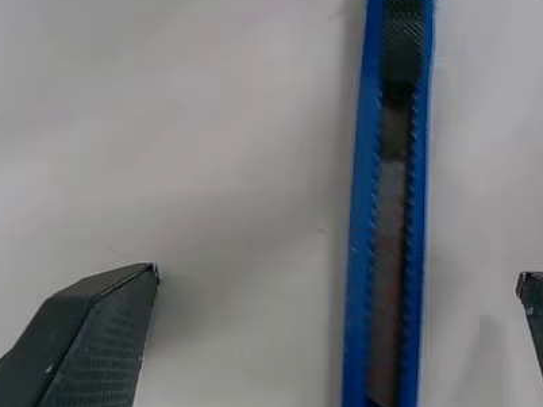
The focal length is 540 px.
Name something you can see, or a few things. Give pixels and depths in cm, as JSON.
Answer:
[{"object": "blue cutter", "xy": [388, 223], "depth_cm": 10.0}]

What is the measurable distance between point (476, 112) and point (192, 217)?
2.43 inches

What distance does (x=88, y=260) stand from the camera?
0.338 feet

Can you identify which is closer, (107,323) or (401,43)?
(107,323)

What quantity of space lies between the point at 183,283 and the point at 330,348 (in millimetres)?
31

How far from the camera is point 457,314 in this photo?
101 millimetres

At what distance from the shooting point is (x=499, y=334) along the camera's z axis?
0.330 ft

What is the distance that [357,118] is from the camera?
0.351 feet

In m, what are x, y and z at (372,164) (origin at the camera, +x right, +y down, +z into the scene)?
(0.019, -0.007, 0.103)

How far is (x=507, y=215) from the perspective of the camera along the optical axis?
106 mm

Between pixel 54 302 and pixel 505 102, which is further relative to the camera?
pixel 505 102

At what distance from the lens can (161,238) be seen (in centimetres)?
10.4

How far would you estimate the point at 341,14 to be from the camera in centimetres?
11.4

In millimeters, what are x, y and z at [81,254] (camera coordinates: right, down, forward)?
(-36, 10, 103)

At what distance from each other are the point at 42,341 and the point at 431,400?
2.72 inches

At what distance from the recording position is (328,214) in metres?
0.10

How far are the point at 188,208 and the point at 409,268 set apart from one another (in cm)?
4.4
